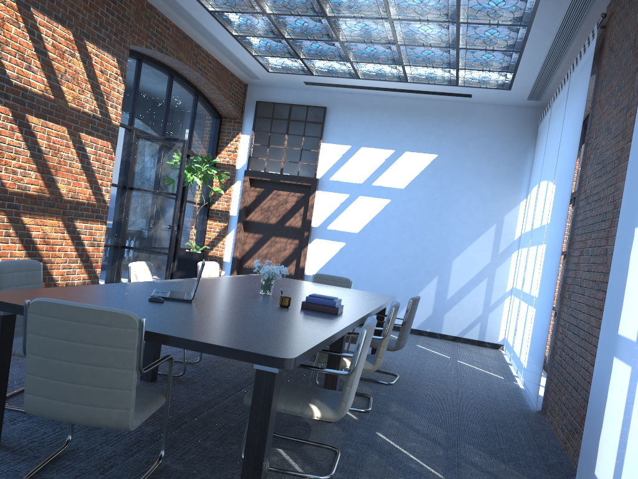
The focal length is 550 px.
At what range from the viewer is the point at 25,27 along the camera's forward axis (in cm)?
512

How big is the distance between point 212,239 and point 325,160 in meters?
2.56

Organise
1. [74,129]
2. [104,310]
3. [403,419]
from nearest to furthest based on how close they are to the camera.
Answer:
1. [104,310]
2. [403,419]
3. [74,129]

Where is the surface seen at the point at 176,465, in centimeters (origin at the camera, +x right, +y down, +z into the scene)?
(-79, 113, 307)

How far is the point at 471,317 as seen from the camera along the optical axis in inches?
364

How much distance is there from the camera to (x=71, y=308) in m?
2.42

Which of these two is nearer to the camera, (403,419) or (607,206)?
(607,206)

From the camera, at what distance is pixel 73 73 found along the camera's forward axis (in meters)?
5.81

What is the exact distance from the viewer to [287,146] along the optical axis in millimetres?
9952

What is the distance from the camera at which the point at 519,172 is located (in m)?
9.05

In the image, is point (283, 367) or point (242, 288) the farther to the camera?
point (242, 288)

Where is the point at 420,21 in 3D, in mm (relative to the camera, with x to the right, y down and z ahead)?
(1164, -2756, 6346)

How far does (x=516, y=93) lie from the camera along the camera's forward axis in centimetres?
843

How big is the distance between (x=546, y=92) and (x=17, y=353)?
768 cm

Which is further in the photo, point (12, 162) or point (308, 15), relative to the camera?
point (308, 15)

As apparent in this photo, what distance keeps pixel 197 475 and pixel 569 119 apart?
5.34 metres

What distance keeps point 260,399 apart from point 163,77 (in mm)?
7002

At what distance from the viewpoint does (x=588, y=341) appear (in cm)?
413

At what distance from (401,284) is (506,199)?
2229 millimetres

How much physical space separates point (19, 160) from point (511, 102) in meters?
7.16

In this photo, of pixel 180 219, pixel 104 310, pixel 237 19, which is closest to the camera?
pixel 104 310

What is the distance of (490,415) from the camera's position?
16.5ft

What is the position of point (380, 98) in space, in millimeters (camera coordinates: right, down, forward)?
(1067, -2836, 9595)
